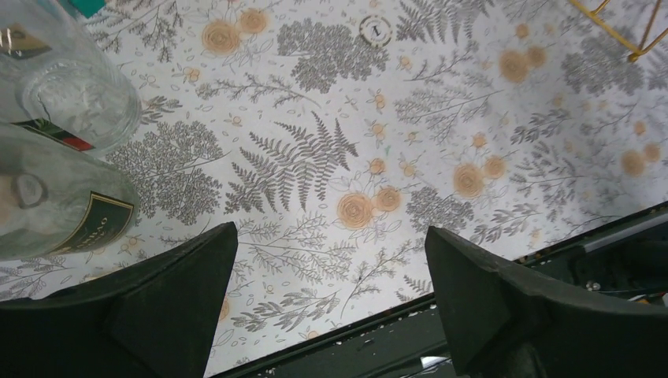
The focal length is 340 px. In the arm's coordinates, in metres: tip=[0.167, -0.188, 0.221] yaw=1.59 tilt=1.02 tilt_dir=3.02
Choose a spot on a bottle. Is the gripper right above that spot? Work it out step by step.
Bottle: at (68, 196)
Spot straight below the gripper: (287, 237)
Gap right in the picture ≈ -0.149 m
Gap up in the picture ≈ 0.024 m
Picture right, in the arm's axes = (cos(yaw), sin(yaw)) = (cos(1.59), sin(1.59)) = (-0.019, 1.000)
Picture up, in the arm's axes = (-sin(yaw), cos(yaw)) = (-1.000, -0.019)
Move = gap right × picture right + gap up × picture up = -0.149 × (-0.019, 1.000) + 0.024 × (-1.000, -0.019) = (-0.021, -0.149) m
Goal = tip + move = (0.167, -0.188) + (-0.021, -0.149) = (0.146, -0.337) m
Distance to move = √((-0.021)² + (-0.149)²) = 0.150 m
Lined up (within 0.02 m)? 0.150 ≥ 0.02, so no
